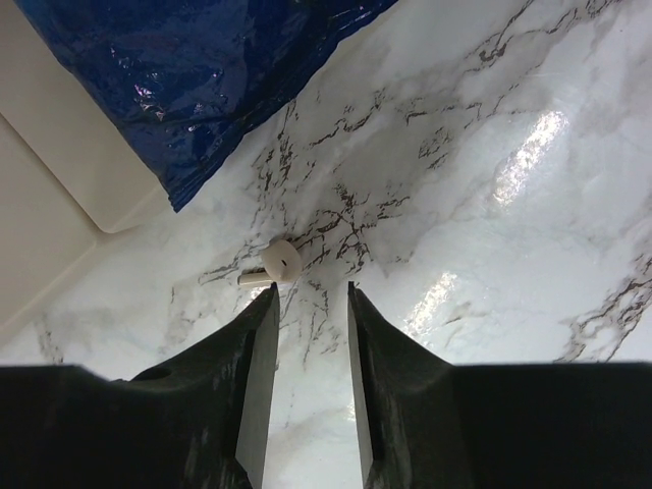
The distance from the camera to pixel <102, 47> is 4 in.
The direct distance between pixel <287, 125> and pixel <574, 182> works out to 4 in.
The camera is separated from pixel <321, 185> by 6 in.
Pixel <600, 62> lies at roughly 5 in from the camera.
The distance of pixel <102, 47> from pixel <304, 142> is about 3 in.
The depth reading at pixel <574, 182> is 6 in.
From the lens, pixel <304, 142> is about 6 in away.
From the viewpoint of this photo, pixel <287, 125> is 6 in away.
